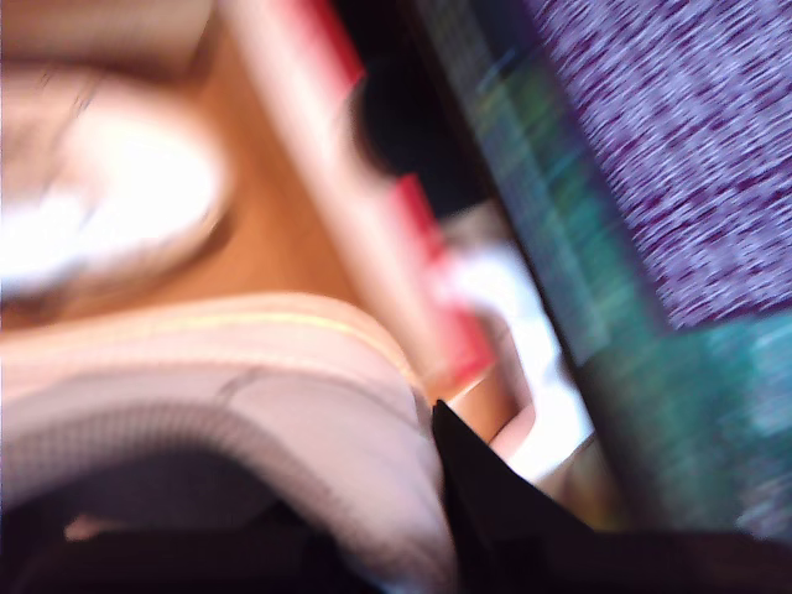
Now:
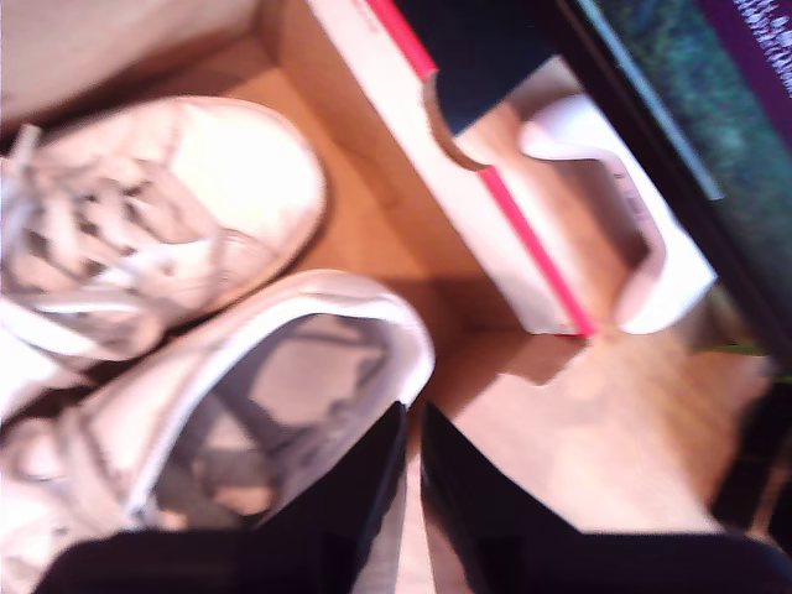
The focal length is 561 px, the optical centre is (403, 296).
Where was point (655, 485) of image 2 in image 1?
out of view
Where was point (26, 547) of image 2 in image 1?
out of view
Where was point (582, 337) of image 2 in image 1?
hidden
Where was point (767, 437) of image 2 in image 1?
out of view
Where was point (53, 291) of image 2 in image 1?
out of view
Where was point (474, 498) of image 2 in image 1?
on the gripper
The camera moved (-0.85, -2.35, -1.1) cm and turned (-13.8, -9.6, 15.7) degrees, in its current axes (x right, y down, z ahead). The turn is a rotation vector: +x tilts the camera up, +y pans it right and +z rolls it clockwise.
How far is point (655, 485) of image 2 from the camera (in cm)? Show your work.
In image 1: out of view, so can't triangulate
Depth ≈ 37.6 cm
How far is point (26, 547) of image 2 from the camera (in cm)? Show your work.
In image 1: out of view, so can't triangulate
Depth ≈ 19.3 cm
